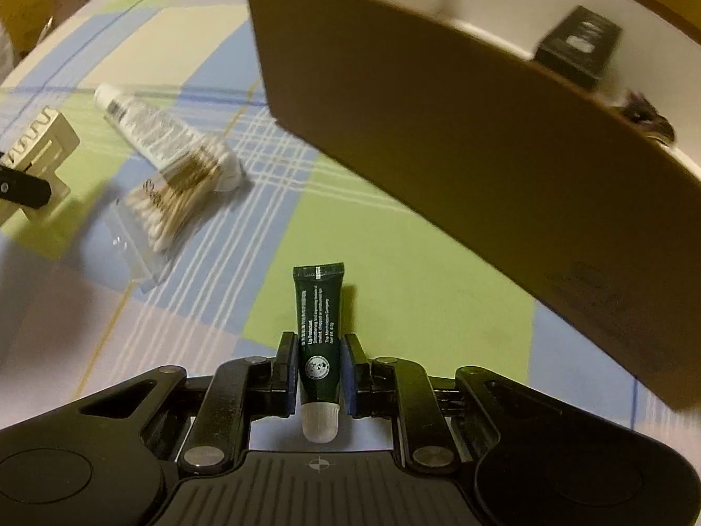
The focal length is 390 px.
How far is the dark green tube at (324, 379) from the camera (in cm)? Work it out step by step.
True size ≈ 6.5 cm
Edge pixels: (318, 265), (328, 441)
Size in the image = √((328 − 318)² + (441 − 265)²) = 176 px
Distance from the camera = focal length × true size / size in the image = 390 × 6.5 / 176 = 14.4 cm
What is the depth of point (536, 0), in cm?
25.5
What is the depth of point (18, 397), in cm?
16.9
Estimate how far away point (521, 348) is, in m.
0.173
